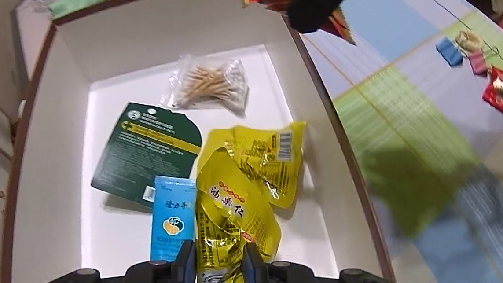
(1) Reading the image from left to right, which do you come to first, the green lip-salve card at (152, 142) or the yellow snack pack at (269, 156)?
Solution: The green lip-salve card
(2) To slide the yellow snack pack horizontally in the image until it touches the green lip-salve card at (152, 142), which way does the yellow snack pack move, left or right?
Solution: Left
